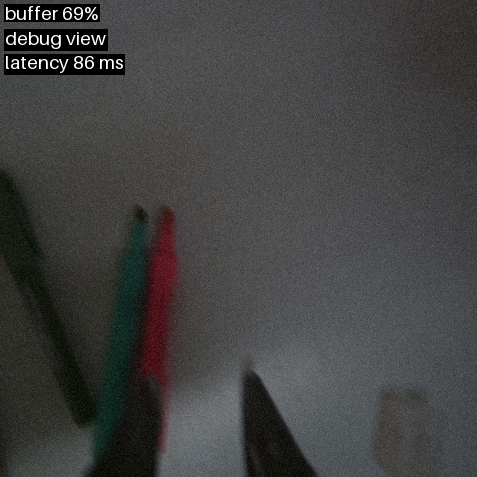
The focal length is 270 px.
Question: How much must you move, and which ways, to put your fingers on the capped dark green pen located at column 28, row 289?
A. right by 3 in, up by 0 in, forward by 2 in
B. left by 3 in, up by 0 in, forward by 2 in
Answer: B.

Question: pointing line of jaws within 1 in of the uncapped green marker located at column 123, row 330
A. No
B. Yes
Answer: A.

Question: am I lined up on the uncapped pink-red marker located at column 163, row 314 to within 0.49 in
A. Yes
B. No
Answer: B.

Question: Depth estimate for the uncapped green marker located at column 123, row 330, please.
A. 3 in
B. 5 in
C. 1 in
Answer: B.

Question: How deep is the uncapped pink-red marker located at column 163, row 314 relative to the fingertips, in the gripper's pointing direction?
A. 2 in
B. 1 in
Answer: A.

